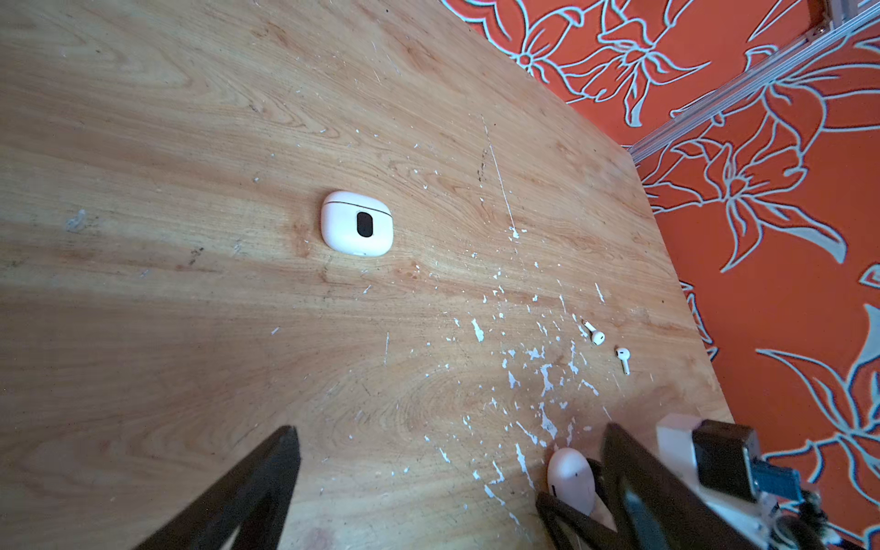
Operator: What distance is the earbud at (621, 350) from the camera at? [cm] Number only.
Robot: 41.4
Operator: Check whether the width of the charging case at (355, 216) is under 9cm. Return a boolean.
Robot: True
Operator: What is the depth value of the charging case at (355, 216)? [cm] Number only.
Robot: 22.5
